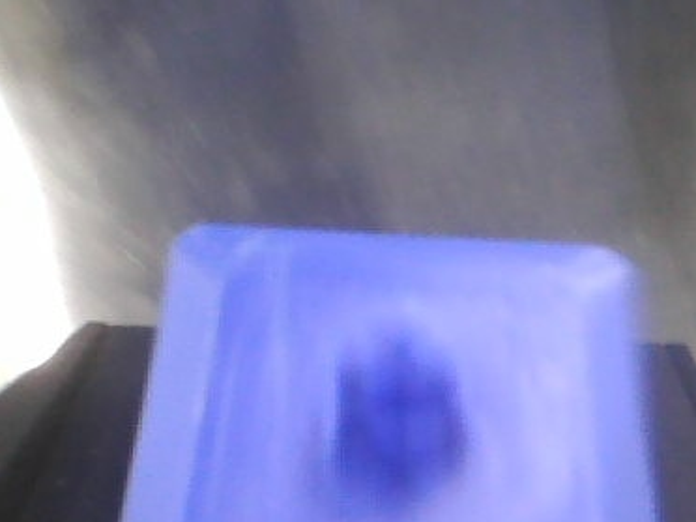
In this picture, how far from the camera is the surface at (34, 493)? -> approximately 8.4 cm
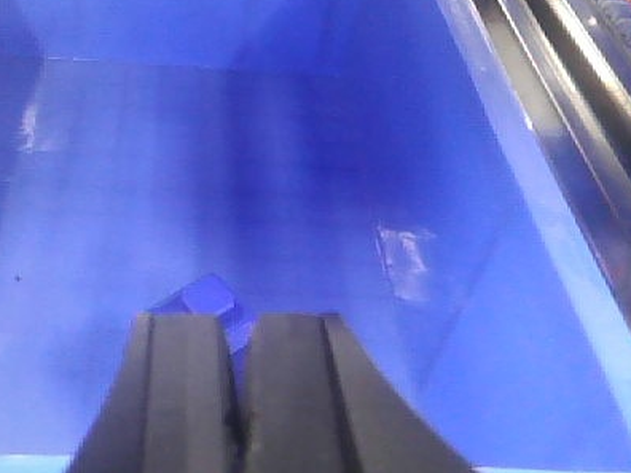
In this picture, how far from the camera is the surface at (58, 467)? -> approximately 22.2 cm
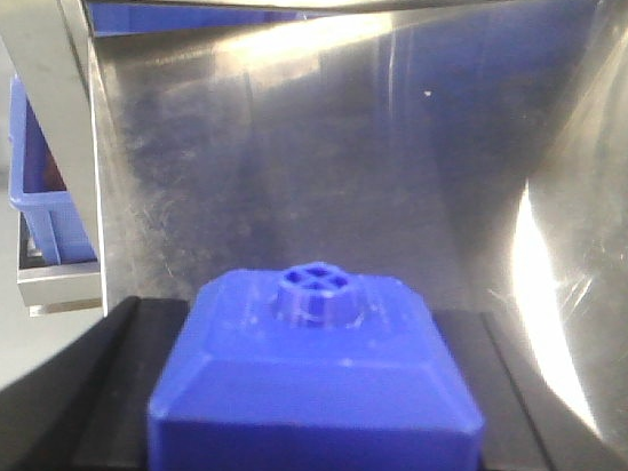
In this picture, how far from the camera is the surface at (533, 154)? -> approximately 42.8 cm
